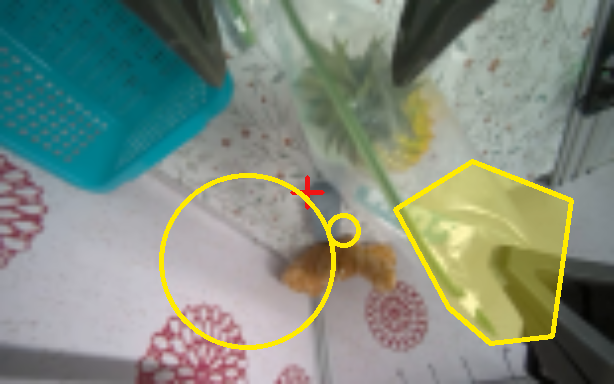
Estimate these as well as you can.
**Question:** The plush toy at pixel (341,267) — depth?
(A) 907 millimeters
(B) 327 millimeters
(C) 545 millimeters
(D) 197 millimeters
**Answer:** (C)

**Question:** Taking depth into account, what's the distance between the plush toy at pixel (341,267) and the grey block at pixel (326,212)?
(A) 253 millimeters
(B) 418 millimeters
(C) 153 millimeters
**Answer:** (C)

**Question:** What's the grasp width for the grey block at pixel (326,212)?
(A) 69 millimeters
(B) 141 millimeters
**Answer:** (A)

